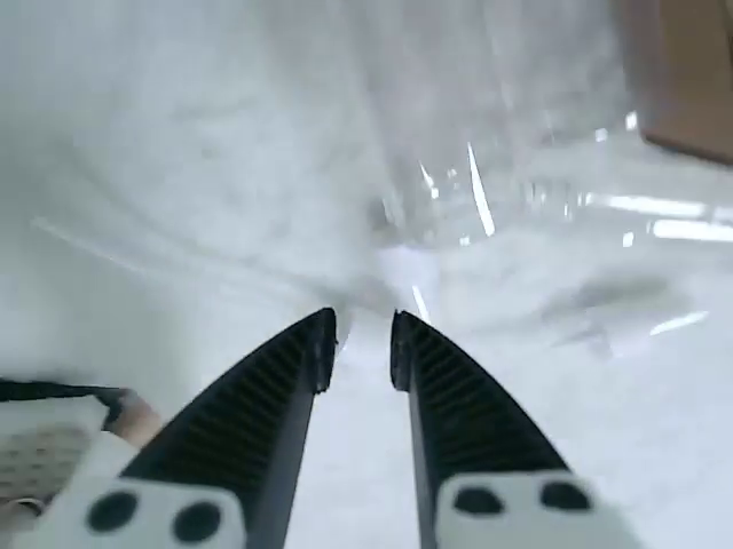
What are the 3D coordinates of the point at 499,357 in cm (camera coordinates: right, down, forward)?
(5.4, 3.6, 22.7)

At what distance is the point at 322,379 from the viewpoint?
12.9 centimetres

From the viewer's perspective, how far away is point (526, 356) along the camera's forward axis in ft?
0.748

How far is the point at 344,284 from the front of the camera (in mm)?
208

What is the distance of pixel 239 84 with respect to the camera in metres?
0.176

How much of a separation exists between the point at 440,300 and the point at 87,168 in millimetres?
141

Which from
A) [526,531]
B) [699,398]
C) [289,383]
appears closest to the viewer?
[526,531]

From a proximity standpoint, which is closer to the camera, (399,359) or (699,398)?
(399,359)

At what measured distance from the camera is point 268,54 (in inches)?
6.79

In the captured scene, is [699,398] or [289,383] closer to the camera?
[289,383]

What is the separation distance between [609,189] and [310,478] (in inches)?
7.22

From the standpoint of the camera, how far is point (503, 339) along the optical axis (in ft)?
0.734

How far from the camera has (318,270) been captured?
20.5 cm

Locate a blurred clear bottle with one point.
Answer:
[458,195]

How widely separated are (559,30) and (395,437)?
17.8cm

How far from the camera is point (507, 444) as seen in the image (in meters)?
0.091

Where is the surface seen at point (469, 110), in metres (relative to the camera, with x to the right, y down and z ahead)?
(0.033, -0.059, 0.185)

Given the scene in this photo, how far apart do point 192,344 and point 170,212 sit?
5.6cm
